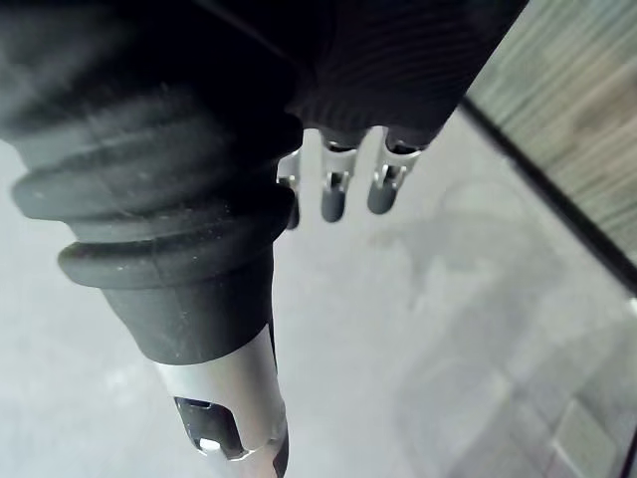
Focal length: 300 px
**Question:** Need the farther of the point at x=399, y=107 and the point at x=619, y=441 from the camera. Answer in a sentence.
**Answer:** The point at x=619, y=441 lies farther out.

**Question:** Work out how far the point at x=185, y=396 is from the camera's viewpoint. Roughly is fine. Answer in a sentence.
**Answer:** The depth is 7 centimetres.

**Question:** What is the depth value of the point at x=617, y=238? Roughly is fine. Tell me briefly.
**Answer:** Estimated at 50 centimetres.

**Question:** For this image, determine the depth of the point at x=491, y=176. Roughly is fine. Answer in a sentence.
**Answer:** It's roughly 56 centimetres from the lens.

